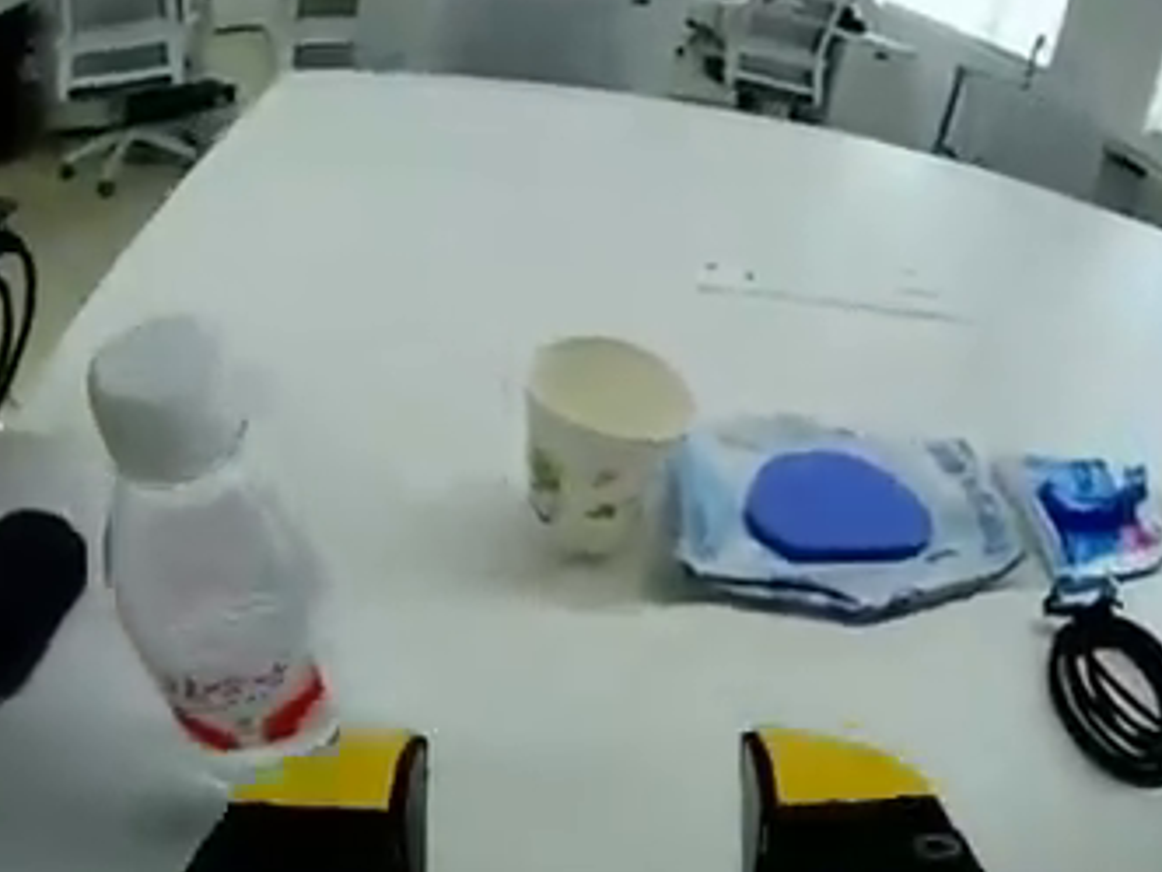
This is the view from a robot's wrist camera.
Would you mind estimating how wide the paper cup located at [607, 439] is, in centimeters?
About 6.1 cm
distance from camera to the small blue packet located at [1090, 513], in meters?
About 0.387 m
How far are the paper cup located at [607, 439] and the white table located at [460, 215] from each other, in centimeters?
About 38.6 cm
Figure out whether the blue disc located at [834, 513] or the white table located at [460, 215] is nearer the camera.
The blue disc
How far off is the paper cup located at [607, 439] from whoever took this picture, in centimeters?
About 28.2 cm
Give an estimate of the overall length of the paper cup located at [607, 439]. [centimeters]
About 9.8 cm
